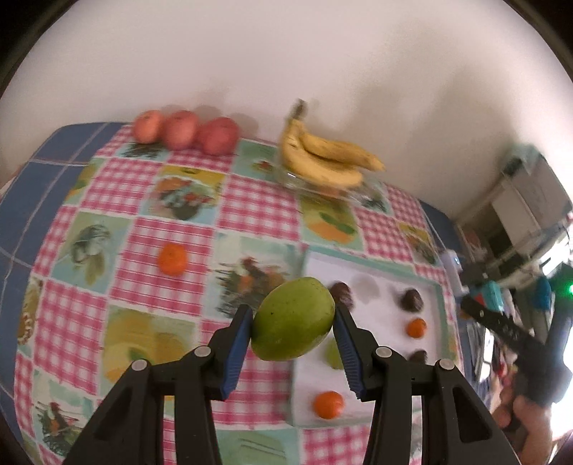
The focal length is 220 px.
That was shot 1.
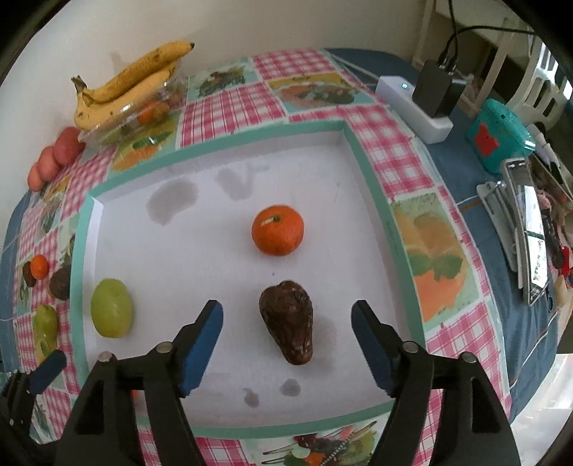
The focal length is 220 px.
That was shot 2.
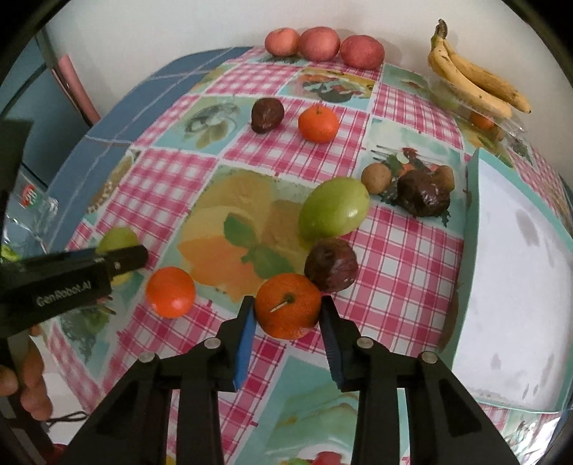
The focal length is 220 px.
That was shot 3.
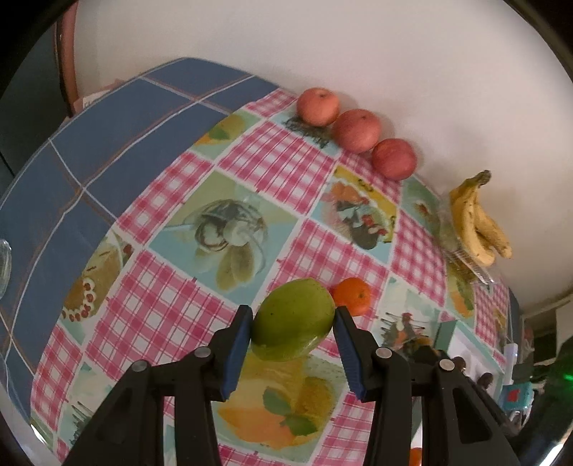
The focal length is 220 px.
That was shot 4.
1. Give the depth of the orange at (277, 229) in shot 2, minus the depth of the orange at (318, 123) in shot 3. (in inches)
-1.3
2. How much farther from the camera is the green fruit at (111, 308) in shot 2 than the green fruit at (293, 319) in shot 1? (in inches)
1.0
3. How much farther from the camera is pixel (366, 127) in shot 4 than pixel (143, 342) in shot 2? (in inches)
5.2
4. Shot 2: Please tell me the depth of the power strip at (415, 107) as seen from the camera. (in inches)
7.5
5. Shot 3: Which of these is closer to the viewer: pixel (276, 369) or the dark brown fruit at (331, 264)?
dark brown fruit at (331, 264)
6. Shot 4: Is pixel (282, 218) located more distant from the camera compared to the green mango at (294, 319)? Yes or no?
yes
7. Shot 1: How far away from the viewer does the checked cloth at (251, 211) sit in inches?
12.6
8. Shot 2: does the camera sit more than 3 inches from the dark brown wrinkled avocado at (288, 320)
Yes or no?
yes
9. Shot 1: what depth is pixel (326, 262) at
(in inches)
12.6
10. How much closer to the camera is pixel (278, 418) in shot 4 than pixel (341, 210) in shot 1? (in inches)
9.4
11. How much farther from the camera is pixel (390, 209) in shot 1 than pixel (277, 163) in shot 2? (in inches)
11.0
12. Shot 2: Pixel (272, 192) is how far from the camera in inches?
7.1
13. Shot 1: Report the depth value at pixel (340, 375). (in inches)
9.6
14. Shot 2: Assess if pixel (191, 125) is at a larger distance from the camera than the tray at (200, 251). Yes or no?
yes
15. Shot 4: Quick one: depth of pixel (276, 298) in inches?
4.3
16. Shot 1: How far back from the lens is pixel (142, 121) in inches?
11.3
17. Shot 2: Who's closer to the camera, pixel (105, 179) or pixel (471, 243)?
pixel (471, 243)
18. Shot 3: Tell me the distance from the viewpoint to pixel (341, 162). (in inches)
7.3
